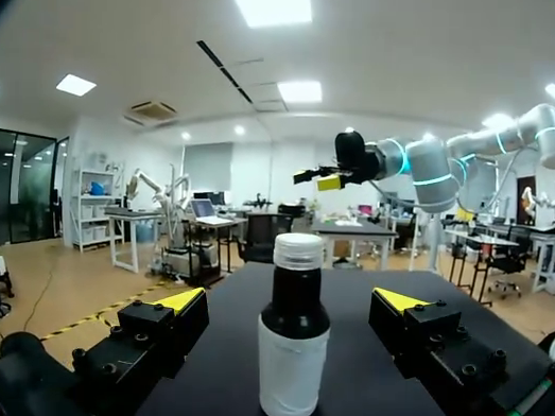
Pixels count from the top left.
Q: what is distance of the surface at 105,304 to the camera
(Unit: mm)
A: 1437
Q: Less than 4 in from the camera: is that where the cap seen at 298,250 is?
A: no
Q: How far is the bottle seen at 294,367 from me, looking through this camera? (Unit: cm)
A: 14.2
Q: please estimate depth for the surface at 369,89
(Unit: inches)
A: 89.5
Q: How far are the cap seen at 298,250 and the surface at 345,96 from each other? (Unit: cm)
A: 292.0
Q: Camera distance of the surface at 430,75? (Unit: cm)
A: 168.9
